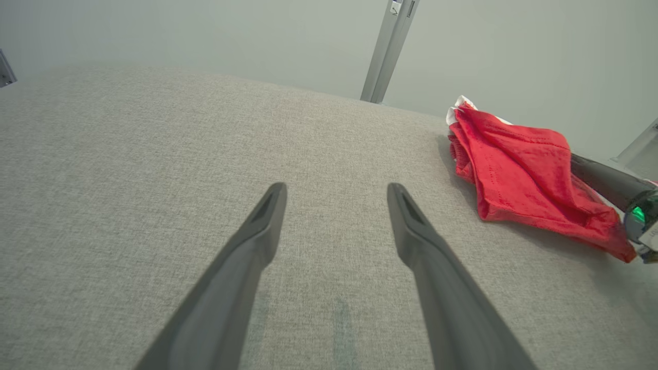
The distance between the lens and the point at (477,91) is 720 mm.
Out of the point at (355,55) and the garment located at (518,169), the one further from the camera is the point at (355,55).
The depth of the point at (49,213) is 153 mm.
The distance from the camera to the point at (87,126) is 219 mm.
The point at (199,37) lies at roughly 606 mm from the camera.
